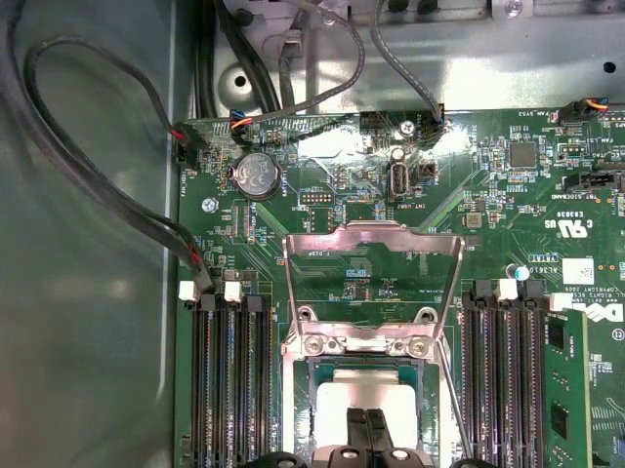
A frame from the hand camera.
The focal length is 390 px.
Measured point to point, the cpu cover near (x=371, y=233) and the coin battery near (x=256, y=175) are 2.9 in apart.
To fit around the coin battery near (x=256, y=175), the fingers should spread 0.9 in.
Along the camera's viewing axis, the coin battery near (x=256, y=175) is 7.1 in out.
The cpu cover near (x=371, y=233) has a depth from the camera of 5.1 in.
